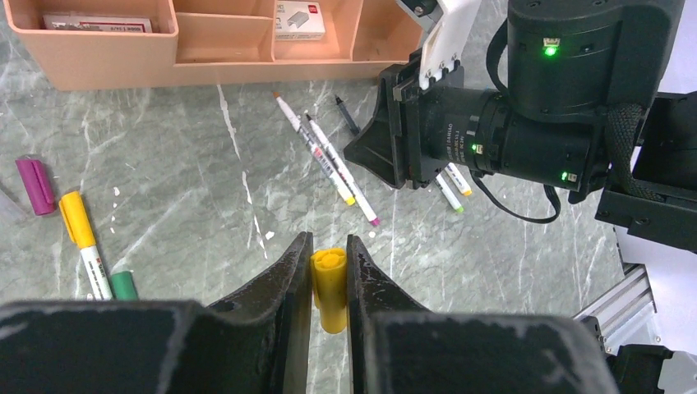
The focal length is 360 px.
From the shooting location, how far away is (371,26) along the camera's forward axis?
1.343 feet

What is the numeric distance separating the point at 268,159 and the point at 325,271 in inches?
9.41

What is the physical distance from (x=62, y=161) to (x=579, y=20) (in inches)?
13.34

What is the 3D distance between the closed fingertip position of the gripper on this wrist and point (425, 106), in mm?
147

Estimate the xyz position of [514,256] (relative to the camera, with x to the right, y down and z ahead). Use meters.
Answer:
(0.232, 0.079, 0.489)

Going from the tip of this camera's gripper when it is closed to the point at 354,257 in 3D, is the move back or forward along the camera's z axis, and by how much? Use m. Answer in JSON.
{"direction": "back", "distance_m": 0.037}

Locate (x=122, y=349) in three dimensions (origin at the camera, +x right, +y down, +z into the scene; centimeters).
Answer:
(-2.0, 1.3, 3.1)

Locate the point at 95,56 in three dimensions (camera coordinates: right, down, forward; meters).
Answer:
(-0.166, -0.094, 0.231)

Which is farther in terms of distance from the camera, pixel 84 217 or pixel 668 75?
pixel 668 75

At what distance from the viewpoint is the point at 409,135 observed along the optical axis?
10.34 inches

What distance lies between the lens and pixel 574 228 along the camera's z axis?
56.2cm

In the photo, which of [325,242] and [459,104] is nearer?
[459,104]

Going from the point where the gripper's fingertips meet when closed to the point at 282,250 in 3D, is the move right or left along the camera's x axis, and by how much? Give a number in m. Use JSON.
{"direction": "left", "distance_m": 0.056}

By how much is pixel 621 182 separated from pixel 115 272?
1.127 ft

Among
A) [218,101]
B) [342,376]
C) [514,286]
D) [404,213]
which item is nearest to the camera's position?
[218,101]

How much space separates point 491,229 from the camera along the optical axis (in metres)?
0.472

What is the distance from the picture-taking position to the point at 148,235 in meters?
0.286

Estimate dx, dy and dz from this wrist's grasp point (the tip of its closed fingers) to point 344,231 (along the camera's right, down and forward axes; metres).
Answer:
(0.003, 0.016, 0.220)

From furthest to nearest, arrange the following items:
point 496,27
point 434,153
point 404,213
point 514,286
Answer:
point 496,27
point 514,286
point 404,213
point 434,153

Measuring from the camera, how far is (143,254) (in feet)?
0.928

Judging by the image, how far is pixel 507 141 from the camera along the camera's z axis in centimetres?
22.8

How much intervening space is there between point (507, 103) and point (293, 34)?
0.199m

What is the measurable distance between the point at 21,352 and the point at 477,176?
28.0 centimetres

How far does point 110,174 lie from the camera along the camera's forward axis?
0.278m

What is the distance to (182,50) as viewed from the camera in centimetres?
29.8

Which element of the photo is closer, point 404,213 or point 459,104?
point 459,104

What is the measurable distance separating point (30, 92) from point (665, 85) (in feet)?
2.638
